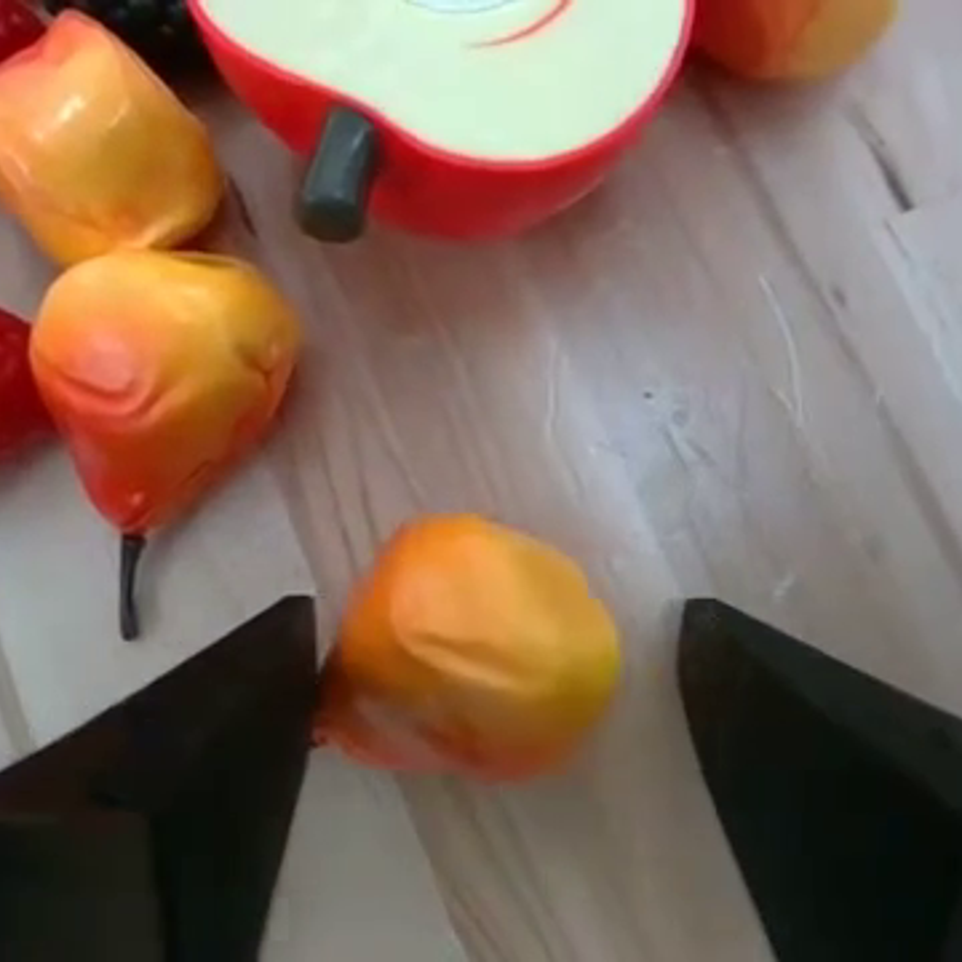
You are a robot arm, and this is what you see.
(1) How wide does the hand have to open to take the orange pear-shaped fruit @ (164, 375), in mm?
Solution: That'd be about 31 millimetres.
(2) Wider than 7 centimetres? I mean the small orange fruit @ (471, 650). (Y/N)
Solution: N
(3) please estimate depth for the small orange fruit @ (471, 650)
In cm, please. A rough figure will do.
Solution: It's roughly 9 centimetres from the lens.
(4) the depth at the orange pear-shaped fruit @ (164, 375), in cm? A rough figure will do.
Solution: 10 centimetres.
